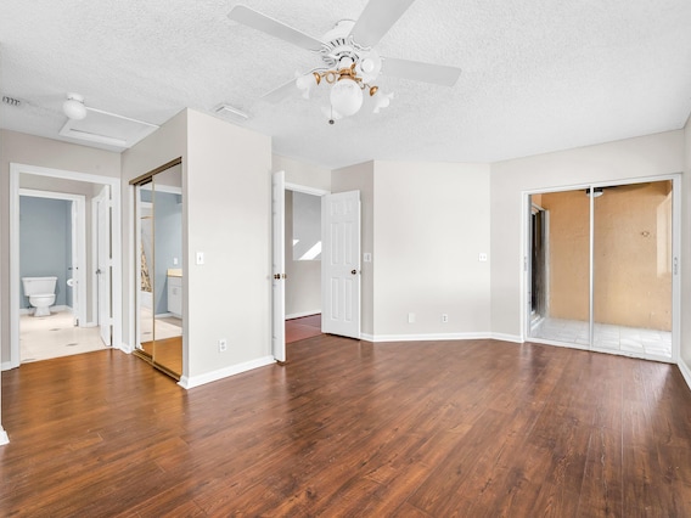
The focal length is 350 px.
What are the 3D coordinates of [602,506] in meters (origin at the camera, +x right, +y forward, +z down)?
(1.21, 1.60, 1.17)

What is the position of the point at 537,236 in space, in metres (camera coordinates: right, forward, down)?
(2.60, 4.63, -0.30)

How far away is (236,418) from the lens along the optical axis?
2.56 m

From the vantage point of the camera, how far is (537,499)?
5.45ft

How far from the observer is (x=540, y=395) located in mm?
2858

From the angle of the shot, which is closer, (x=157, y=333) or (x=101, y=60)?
(x=101, y=60)

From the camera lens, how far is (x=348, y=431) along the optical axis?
2.35 meters

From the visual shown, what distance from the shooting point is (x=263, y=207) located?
3770mm

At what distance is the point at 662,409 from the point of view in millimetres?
2560

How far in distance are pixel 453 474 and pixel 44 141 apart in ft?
16.6

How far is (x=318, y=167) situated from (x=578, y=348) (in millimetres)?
4183

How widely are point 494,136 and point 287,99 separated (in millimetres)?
2274

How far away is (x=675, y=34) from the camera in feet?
6.49

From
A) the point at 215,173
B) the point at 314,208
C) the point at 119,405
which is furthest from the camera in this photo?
the point at 314,208

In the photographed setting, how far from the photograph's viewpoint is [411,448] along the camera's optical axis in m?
2.13

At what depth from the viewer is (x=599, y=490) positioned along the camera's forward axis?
1705 mm

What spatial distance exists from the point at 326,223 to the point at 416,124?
87.3 inches

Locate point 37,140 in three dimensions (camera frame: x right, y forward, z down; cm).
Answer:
(-334, 395, -129)

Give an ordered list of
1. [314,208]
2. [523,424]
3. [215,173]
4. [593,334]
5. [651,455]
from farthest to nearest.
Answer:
[314,208] → [593,334] → [215,173] → [523,424] → [651,455]

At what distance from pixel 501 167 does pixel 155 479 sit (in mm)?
4874

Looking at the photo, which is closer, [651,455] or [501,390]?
[651,455]

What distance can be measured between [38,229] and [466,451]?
885cm

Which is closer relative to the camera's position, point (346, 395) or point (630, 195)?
point (346, 395)
